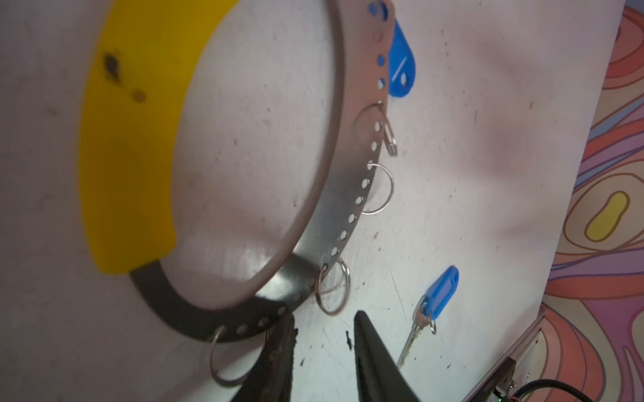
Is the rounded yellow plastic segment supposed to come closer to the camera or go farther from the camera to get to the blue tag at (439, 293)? farther
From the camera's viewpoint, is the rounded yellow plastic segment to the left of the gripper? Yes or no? yes
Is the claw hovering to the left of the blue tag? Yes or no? yes
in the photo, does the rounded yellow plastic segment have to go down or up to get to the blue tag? down
